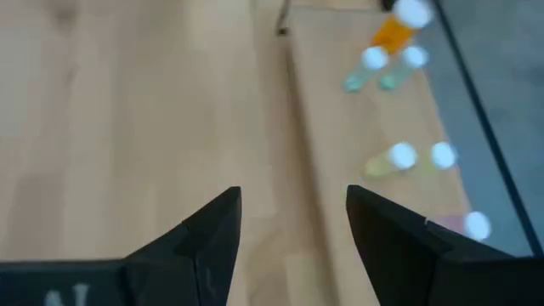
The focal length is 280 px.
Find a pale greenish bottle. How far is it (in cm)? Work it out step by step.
Pixel: (414, 55)
Edges: (381, 85), (423, 49)
Apparent size = √((423 − 381)² + (85 − 49)²) = 55 px
Actual size ≈ 6.6 cm
Distance from the camera = focal length × actual size ÷ apparent size = 280 × 6.6 ÷ 55 = 33.6 cm
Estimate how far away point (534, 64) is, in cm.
194.0
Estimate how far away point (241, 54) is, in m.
0.40
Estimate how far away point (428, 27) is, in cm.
182.8
